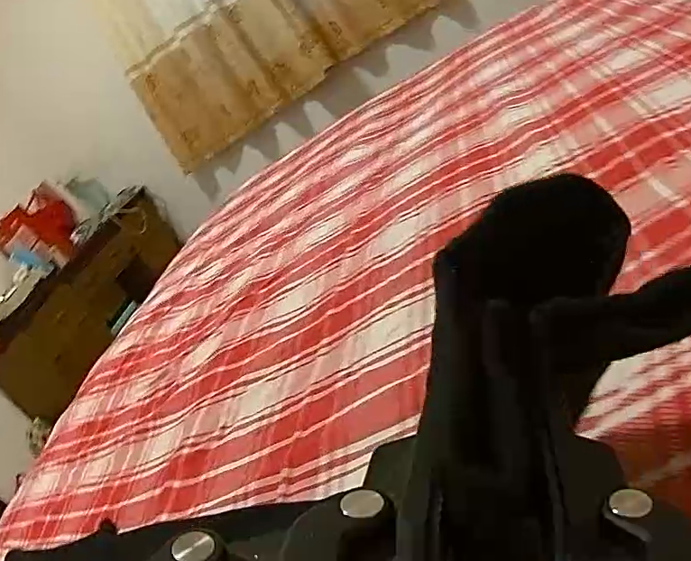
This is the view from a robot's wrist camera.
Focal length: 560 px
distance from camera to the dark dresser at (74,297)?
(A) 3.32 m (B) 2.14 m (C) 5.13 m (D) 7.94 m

(B) 2.14 m

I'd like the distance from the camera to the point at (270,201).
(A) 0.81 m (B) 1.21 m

(B) 1.21 m

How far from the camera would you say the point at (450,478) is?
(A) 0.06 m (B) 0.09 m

(B) 0.09 m

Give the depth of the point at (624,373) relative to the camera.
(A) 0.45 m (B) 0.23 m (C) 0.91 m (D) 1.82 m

(B) 0.23 m

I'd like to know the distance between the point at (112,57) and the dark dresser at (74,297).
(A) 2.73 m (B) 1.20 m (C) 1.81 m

(B) 1.20 m

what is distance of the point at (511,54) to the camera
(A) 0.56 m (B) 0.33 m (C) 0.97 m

(C) 0.97 m

